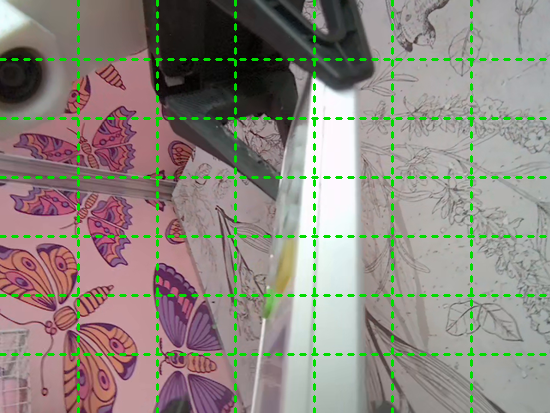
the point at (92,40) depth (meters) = 0.15
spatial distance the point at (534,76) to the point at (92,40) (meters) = 0.36
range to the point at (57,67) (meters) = 0.13
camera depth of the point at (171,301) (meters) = 0.72
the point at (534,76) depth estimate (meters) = 0.33
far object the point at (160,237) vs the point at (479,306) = point at (160,237)
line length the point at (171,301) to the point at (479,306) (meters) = 0.54
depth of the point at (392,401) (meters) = 0.41
